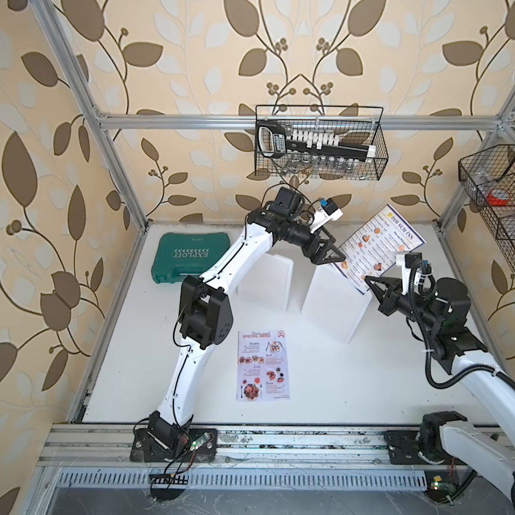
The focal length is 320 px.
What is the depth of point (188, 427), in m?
0.688
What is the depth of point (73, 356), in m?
0.862
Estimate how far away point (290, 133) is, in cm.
83.3
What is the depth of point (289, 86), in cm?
87.0
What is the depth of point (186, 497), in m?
0.692
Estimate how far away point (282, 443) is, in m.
0.761
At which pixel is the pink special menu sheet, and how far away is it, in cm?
(263, 366), 88.1 cm
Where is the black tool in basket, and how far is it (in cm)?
(274, 137), 85.1 cm
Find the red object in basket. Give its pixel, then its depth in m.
(493, 200), 0.825 m
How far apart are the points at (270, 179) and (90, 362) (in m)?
0.808
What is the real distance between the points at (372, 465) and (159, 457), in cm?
49.6
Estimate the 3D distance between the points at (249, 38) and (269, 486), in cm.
105.9
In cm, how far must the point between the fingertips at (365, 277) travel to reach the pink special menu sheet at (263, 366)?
37.6
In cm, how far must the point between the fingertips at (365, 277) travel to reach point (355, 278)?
2.6
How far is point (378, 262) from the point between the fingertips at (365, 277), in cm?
4.9
